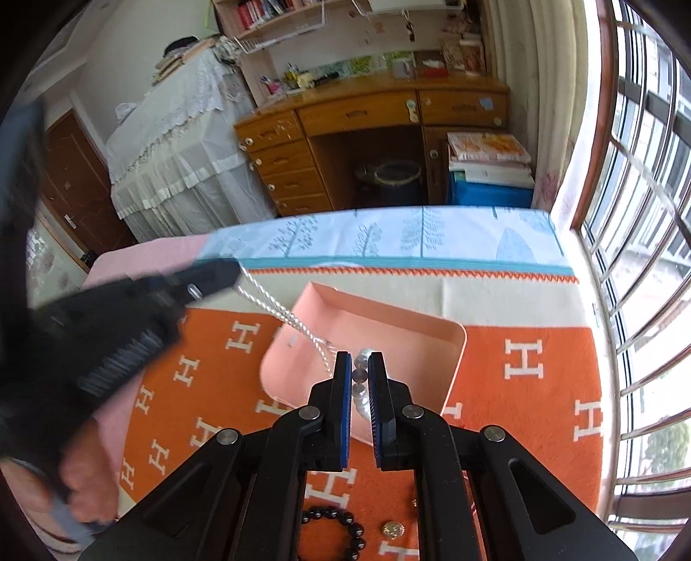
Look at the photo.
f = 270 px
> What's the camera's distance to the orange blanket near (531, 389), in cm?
Estimated at 21.3 centimetres.
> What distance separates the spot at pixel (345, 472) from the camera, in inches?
That's 8.5 inches.
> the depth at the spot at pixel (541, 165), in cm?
Maybe 51.4 centimetres.
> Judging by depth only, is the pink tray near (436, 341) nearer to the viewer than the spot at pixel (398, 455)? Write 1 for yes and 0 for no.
0
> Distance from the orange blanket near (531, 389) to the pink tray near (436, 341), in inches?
4.6 inches or so.
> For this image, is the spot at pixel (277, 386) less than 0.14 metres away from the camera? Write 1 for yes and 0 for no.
0
